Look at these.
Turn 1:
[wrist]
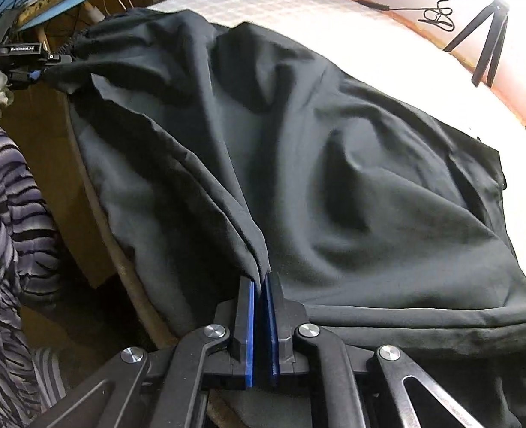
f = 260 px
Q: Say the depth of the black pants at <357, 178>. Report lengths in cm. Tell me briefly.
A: 15.9 centimeters from the camera.
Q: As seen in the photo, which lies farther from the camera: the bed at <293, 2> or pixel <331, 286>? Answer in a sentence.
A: The bed at <293, 2> is the more distant one.
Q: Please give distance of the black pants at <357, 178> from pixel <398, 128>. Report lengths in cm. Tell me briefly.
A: Around 8.1 centimeters, point to point.
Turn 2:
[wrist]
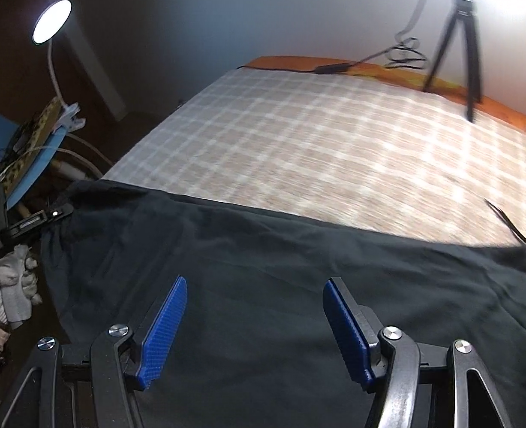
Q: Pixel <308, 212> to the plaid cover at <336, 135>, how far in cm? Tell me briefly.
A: 11.7 centimeters or so.
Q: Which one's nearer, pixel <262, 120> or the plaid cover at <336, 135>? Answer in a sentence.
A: The plaid cover at <336, 135> is closer.
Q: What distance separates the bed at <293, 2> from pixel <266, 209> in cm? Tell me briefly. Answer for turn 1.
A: Just about 52.0 centimeters.
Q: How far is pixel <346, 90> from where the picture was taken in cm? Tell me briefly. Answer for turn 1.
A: About 21.7 centimeters from the camera.
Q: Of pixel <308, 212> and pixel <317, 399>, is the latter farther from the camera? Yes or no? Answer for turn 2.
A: No
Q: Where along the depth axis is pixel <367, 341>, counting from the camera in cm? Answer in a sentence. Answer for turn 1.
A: It's 11.3 centimeters away.
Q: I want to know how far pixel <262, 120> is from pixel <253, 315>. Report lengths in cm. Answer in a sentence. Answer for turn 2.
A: The distance is about 26.9 centimeters.
